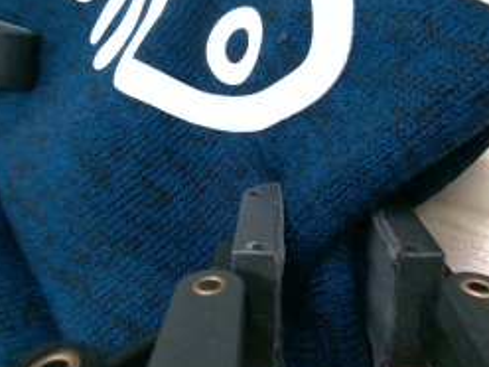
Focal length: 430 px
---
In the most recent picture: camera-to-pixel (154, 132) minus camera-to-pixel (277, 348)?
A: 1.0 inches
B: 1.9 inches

A

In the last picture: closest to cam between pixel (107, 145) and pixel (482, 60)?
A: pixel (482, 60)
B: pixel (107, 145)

A

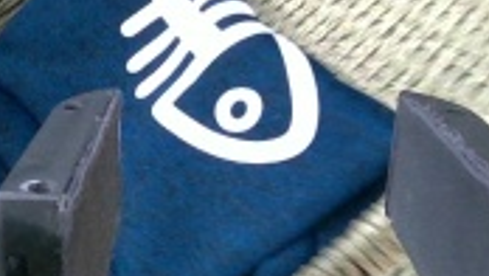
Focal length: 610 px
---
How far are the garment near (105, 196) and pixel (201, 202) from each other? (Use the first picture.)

0.8 inches

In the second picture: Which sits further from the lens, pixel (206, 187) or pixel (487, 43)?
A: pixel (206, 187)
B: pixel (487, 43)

B

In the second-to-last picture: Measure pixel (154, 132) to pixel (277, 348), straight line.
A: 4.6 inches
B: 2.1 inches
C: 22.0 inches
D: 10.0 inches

B

